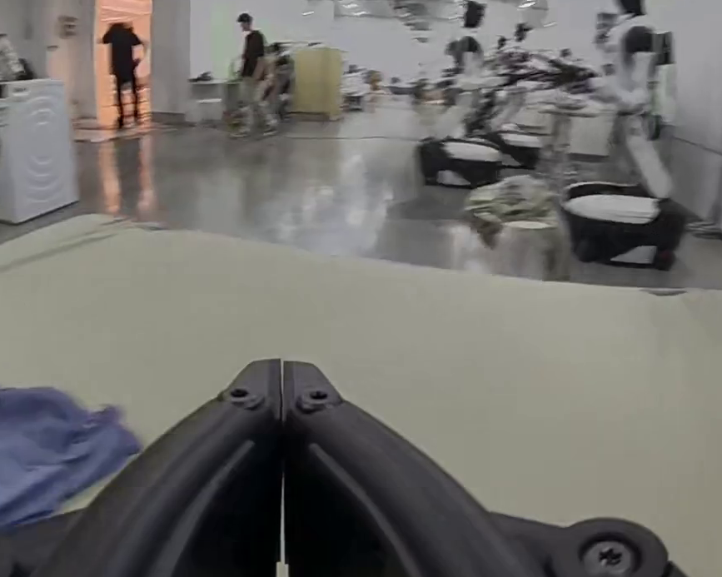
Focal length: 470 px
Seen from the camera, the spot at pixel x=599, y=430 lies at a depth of 58.1 cm.
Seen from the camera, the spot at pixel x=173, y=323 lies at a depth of 74.5 cm.
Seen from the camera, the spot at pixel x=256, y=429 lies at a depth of 8.8 cm.
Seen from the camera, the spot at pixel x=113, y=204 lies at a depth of 269.2 cm.
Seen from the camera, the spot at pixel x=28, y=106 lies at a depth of 198.6 cm.
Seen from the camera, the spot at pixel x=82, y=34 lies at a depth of 510.5 cm.
